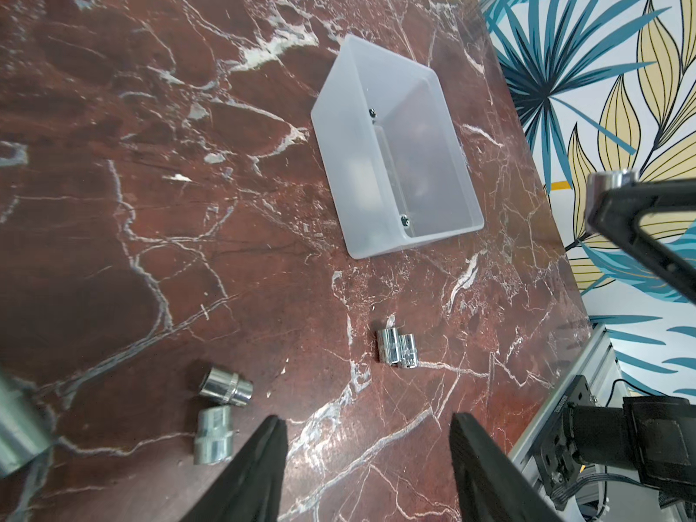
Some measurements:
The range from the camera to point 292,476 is 0.183m.
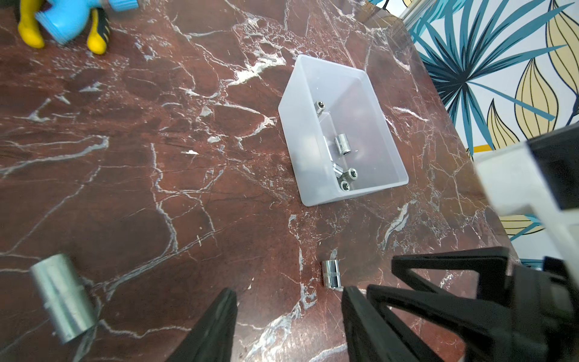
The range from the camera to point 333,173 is 0.178m.
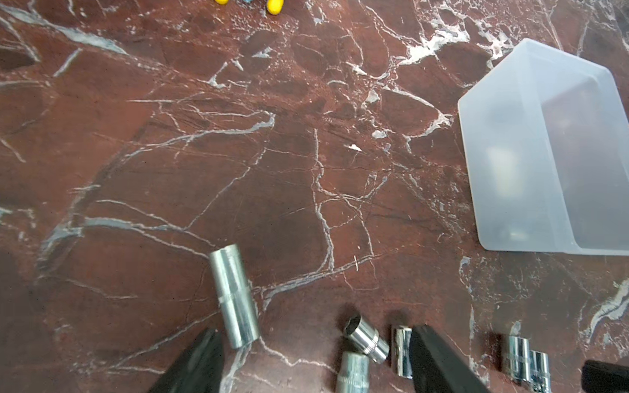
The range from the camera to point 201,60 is 0.190m.
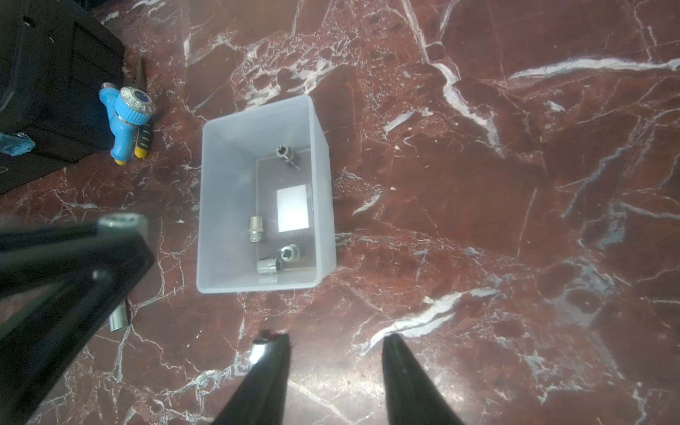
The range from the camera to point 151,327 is 0.291m.
